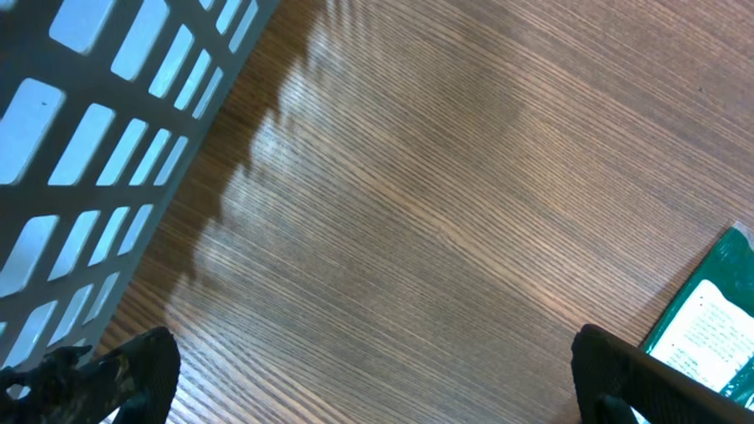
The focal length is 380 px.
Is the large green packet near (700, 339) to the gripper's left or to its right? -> right
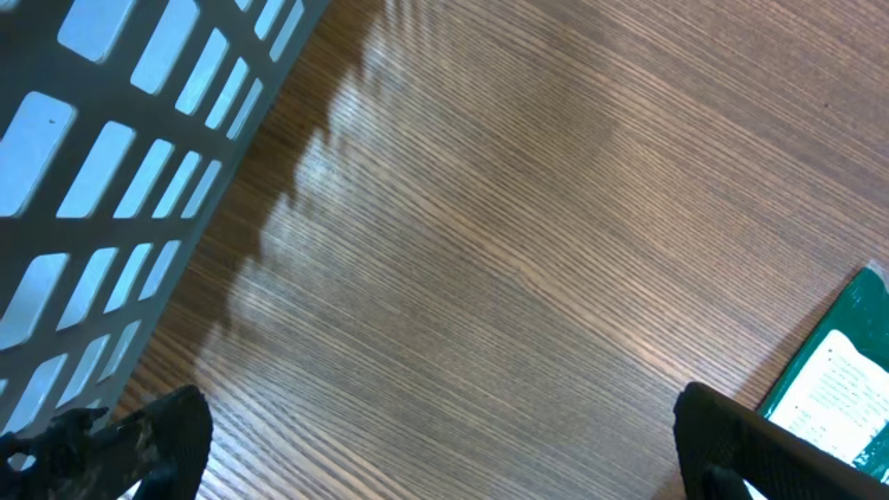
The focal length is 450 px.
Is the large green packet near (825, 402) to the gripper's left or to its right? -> right
